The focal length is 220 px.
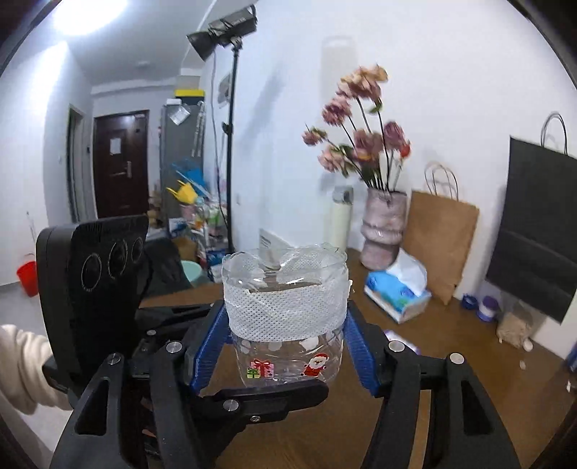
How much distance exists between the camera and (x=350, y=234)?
82.1cm

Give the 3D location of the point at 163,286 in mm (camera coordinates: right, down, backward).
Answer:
(-621, 212, -1003)

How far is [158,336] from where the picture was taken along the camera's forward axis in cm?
12.2

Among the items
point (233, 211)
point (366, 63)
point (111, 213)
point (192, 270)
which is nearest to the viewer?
point (366, 63)

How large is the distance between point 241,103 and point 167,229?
1.819 meters

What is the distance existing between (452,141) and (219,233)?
1.820 m

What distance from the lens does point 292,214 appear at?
113.9 centimetres

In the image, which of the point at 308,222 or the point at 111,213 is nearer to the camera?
the point at 308,222

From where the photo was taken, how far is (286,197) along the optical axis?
1.147 m

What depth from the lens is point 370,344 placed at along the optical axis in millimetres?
83

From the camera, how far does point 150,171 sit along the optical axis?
339.1 centimetres

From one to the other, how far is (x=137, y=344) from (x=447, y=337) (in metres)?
0.526

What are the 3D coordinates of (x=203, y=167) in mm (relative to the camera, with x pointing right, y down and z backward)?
(-1012, -962, -2497)

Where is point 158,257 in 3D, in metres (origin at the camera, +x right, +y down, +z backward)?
(-0.679, 0.065, -1.053)

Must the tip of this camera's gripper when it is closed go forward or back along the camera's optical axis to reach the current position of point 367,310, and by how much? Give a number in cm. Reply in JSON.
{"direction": "forward", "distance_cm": 32.9}

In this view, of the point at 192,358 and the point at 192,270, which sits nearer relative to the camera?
the point at 192,358

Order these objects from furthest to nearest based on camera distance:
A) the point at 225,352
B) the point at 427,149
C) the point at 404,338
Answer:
1. the point at 427,149
2. the point at 404,338
3. the point at 225,352

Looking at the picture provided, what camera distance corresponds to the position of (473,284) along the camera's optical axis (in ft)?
1.465

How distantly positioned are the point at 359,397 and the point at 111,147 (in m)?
4.511

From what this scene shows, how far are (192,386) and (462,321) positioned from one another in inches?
23.18

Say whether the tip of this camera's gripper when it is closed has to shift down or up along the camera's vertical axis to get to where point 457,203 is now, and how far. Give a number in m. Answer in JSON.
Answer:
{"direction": "up", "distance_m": 0.141}

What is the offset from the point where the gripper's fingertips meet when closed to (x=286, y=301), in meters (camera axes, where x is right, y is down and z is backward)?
(-0.001, -0.013, 0.038)

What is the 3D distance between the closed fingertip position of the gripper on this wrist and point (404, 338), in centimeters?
36.7

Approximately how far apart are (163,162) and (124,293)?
8.737 feet

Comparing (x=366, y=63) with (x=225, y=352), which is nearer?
(x=225, y=352)

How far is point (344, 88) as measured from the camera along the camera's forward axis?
1.485 ft

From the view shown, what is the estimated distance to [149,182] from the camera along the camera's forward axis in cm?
344.6
